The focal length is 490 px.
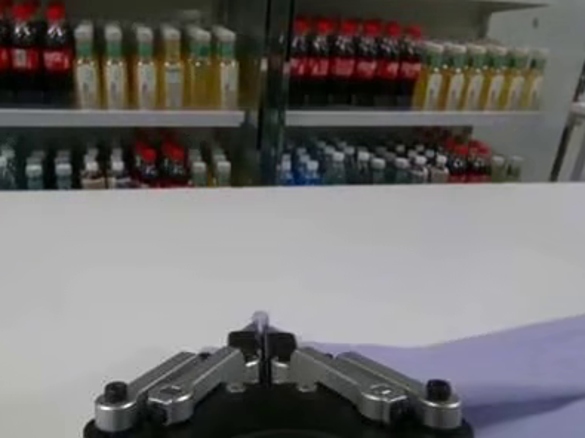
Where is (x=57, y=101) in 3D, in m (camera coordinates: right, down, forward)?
(-0.596, -0.298, 1.169)

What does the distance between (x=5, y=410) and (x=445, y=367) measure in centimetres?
24.6

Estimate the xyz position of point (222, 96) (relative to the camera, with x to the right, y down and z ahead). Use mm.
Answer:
(-190, -328, 1301)

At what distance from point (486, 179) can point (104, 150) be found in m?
1.22

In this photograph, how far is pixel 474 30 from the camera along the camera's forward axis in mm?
1880

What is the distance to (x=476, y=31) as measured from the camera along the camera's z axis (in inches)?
74.17

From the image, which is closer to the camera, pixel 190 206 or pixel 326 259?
pixel 326 259

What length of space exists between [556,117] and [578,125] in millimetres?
119

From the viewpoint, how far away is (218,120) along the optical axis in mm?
1296

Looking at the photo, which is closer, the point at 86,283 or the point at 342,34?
the point at 86,283

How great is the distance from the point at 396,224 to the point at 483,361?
8.01 inches

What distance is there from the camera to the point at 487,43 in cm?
160.6

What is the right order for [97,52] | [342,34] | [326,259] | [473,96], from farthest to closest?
[473,96] → [342,34] → [97,52] → [326,259]

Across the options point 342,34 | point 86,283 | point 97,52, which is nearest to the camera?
point 86,283

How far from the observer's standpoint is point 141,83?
1219 mm

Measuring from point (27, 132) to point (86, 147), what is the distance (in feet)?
0.59

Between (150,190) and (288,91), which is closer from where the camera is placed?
(150,190)

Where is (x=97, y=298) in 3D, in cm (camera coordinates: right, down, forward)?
(-13.5, 5.5, 32.3)

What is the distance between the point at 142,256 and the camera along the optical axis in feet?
1.24

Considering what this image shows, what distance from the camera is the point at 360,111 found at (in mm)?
1442

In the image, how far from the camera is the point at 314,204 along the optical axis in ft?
1.71

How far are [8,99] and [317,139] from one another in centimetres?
93.6

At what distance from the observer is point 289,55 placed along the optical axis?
122.1cm
